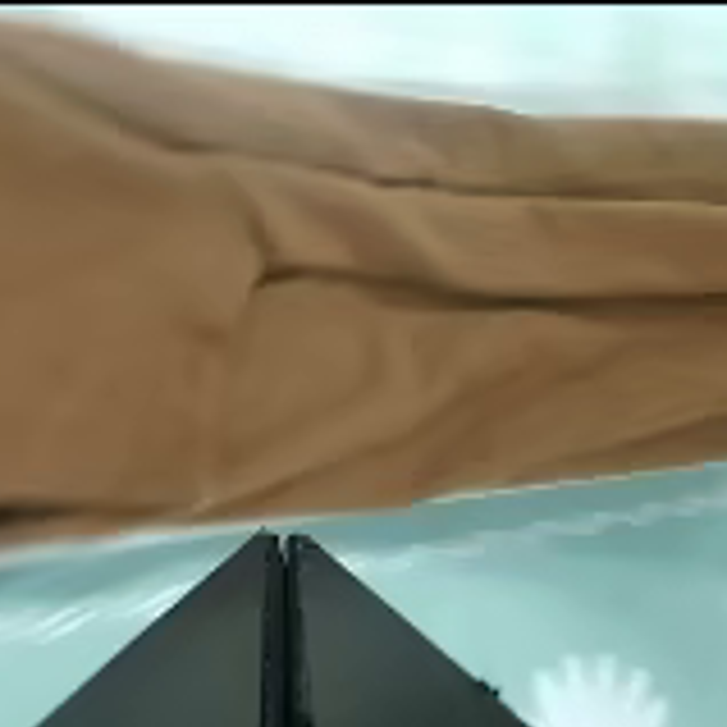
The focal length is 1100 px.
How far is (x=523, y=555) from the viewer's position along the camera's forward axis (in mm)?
453

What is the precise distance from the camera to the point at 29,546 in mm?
331

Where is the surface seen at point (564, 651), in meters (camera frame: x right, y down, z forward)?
(0.084, 0.120, 0.458)

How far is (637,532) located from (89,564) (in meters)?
0.26

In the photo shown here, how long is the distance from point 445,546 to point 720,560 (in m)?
0.17

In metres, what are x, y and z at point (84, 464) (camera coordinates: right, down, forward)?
(-0.088, 0.032, 0.341)

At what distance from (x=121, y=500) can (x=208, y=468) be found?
3.3 cm

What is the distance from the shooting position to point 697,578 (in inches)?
20.32

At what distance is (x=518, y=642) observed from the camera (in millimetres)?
444

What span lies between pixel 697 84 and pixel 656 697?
0.31m

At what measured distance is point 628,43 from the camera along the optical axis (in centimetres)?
55.0

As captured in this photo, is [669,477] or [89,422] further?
[669,477]

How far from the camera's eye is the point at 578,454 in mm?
468

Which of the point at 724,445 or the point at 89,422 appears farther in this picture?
the point at 724,445

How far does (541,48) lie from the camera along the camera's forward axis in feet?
1.67

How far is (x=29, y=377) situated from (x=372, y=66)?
0.20 meters

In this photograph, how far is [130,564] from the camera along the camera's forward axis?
1.146ft

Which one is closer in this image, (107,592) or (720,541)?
(107,592)

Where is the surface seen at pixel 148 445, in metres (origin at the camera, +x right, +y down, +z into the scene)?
(-0.070, 0.027, 0.355)

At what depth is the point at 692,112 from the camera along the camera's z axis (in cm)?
57.0

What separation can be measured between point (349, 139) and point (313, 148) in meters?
0.02
